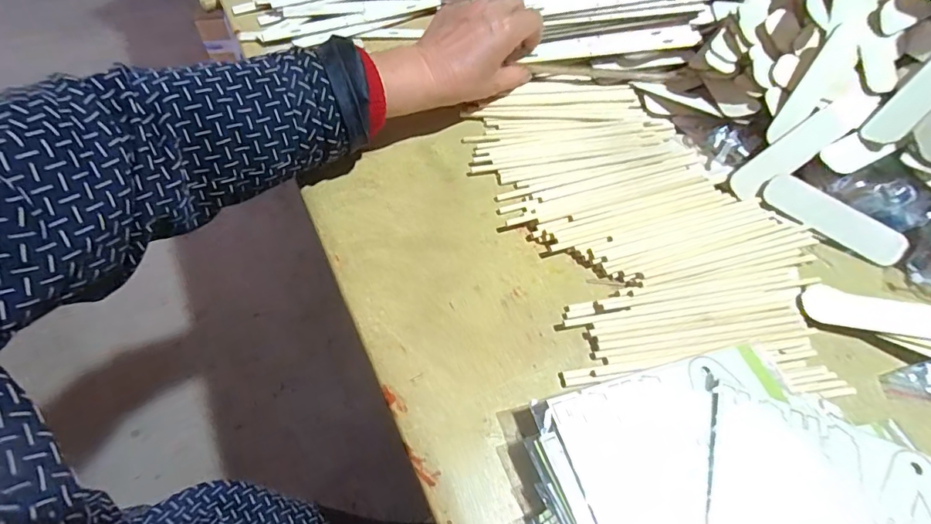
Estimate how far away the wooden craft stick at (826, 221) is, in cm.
38.1
